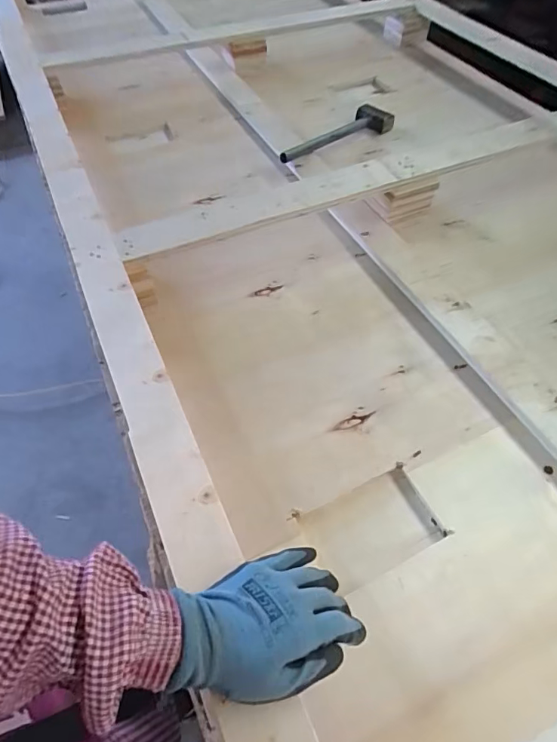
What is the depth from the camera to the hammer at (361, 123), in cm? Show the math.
Opposite edges: (280, 154), (395, 119)
Physical span parallel to the image plane ≈ 26.4 cm
Span in the image = √((395 − 280)² + (154 − 119)²) = 120 px
Focal length ≈ 450 px
Depth = focal length × physical span / span in the image = 450 × 26.4 / 120 = 99.0 cm
